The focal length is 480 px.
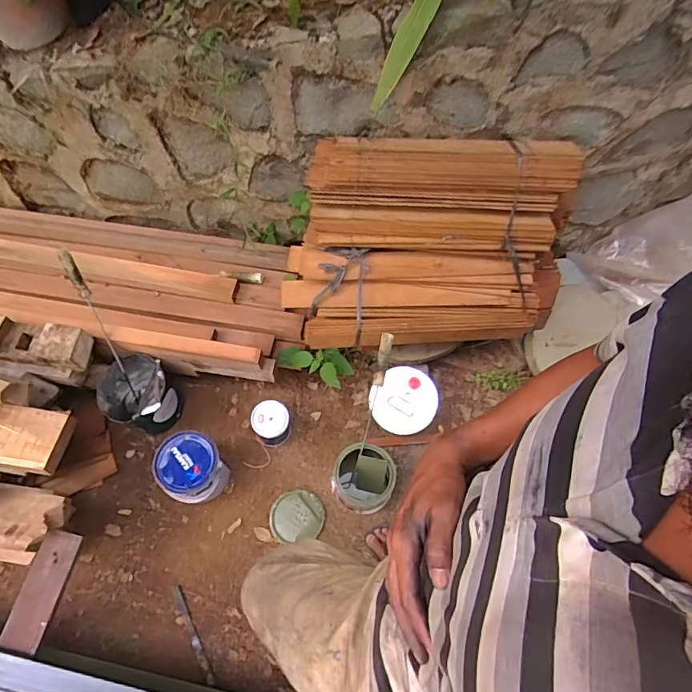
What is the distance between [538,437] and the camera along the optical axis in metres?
0.317

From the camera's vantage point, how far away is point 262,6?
44.17 inches

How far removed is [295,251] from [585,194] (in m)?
0.973

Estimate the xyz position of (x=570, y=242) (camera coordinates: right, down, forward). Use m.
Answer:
(0.830, -0.383, 1.756)

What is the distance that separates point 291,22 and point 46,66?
61.9cm

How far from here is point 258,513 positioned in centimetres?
140.2

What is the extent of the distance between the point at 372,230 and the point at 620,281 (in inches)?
40.31

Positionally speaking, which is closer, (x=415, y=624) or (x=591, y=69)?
(x=415, y=624)

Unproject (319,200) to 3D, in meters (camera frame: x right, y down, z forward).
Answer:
(-0.065, -0.363, 1.187)

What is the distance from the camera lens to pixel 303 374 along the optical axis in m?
1.557

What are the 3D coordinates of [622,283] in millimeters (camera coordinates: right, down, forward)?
(981, -220, 1685)

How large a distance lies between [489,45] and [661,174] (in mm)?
871

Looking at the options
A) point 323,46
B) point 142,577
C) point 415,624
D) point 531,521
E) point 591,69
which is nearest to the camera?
point 531,521

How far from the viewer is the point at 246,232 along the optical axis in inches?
60.45

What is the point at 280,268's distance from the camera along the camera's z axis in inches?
61.35

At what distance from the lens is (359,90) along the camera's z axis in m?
1.172

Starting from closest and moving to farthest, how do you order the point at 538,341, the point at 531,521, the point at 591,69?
the point at 531,521 → the point at 591,69 → the point at 538,341

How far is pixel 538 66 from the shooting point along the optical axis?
1.178 m

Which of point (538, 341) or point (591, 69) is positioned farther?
point (538, 341)

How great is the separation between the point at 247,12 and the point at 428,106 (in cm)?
48.6

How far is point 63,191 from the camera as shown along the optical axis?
1.513 metres

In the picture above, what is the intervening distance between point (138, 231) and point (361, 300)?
81.5 cm

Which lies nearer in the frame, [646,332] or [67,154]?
[646,332]
